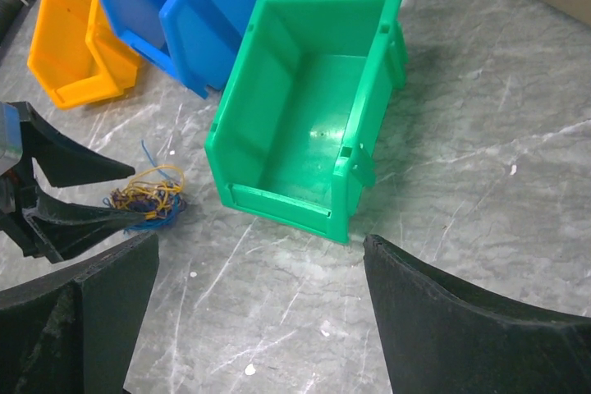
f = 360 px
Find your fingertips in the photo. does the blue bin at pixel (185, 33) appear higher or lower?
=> In the photo, the blue bin at pixel (185, 33) appears higher than the fingertips.
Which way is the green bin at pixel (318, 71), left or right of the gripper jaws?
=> Pretty sure it's right.
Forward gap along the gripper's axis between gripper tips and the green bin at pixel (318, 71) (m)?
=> Approx. 0.230m.
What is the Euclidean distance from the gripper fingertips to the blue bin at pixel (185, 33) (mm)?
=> About 244mm from the blue bin at pixel (185, 33).
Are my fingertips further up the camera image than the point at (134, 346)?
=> Yes.
